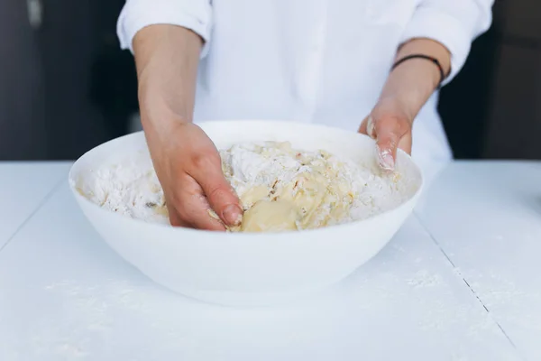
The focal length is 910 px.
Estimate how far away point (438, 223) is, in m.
1.022
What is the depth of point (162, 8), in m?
1.104
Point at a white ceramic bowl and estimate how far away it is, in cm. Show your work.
Position in the image: (248, 251)
Edge pixels: (99, 232), (408, 216)
Apparent span = sqrt((408 - 99)^2 + (232 - 216)^2) = 309 px
Real span: about 26.7 cm
Depth = focal length * real span / apparent span = 910 * 26.7 / 309 = 78.6 cm
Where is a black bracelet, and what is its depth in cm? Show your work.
Position in the image: (426, 58)
Edge pixels: (398, 60), (444, 72)
Apparent span = sqrt((444 - 398)^2 + (72 - 60)^2) = 48 px
Real span: about 6.2 cm
Depth = focal length * real span / apparent span = 910 * 6.2 / 48 = 117.5 cm
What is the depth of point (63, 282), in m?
0.883
